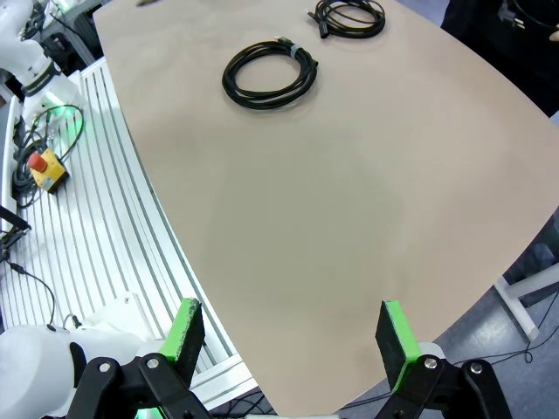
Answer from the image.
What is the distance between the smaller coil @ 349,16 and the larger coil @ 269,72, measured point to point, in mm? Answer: roughly 227 mm
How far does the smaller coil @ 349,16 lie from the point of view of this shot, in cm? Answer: It's about 52.3 cm away.
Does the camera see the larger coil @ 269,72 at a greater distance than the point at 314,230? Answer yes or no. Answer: yes
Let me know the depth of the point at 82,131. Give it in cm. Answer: It's roughly 70.8 cm from the lens.
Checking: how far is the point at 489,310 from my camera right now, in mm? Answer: The camera is 1043 mm from the point at 489,310.
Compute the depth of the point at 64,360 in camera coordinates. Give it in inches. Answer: 10.6 in.
